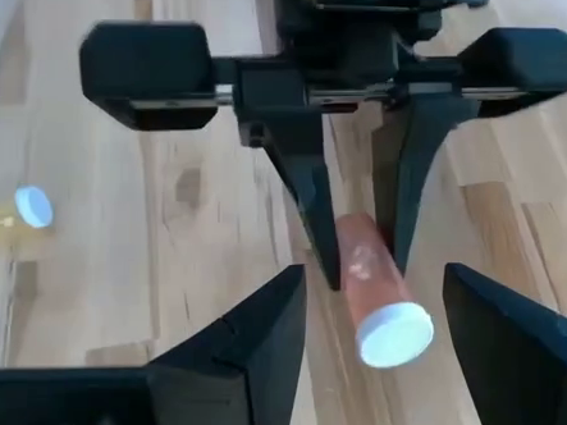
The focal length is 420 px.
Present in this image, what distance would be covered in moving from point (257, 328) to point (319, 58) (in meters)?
0.109

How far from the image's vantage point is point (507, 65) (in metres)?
0.159

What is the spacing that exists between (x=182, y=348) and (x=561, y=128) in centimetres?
36.0

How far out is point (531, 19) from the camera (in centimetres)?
35.8

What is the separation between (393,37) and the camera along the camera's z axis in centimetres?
14.8

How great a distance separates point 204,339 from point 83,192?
0.897ft

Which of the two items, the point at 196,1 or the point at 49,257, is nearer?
the point at 49,257

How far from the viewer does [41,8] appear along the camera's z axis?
37.4 cm

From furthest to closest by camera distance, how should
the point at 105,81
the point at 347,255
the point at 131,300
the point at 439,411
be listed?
the point at 131,300
the point at 439,411
the point at 347,255
the point at 105,81

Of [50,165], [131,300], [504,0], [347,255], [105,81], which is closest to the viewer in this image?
[105,81]

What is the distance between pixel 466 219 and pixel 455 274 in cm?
21.7

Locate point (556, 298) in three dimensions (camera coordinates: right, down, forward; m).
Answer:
(0.190, 0.061, 0.265)

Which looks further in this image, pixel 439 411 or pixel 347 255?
pixel 439 411

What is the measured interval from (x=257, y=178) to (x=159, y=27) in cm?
17.8

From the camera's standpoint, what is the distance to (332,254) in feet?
0.534

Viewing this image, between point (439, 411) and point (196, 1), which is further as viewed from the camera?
point (196, 1)

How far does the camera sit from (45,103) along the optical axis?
339mm

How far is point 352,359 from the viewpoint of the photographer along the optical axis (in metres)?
0.260

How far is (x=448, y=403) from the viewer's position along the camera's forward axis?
247mm

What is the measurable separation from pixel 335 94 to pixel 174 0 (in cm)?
28.0

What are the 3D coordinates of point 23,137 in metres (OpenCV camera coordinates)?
(-0.186, -0.054, 0.328)

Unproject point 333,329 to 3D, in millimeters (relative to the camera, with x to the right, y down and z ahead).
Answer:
(33, 76, 267)

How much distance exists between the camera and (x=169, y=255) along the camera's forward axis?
29.0 centimetres
